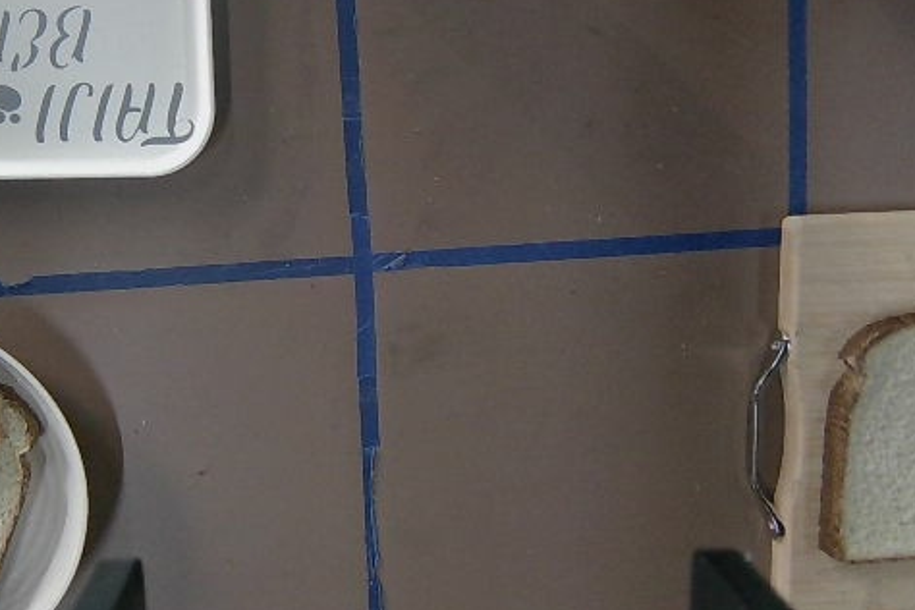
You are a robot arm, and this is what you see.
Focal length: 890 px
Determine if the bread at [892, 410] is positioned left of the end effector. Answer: no
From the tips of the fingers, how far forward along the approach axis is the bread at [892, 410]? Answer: 30.8 cm
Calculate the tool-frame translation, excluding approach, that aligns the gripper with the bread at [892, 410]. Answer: right by 27.7 cm, down by 5.5 cm
